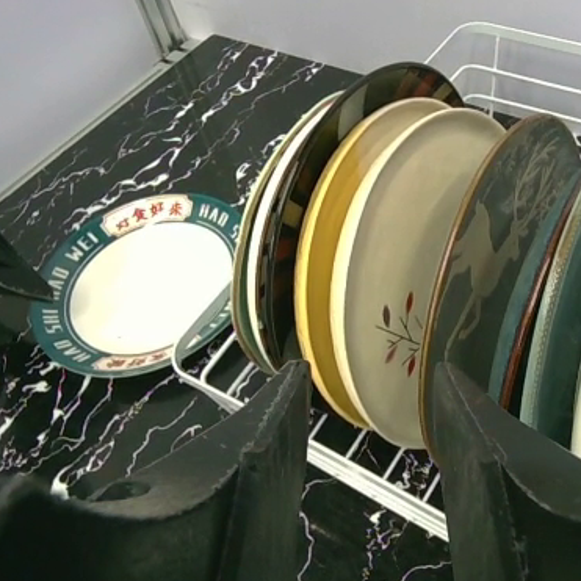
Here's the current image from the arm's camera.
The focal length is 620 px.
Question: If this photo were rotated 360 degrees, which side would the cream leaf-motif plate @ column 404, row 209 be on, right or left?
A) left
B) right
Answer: B

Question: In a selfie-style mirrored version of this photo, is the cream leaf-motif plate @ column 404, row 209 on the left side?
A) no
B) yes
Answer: B

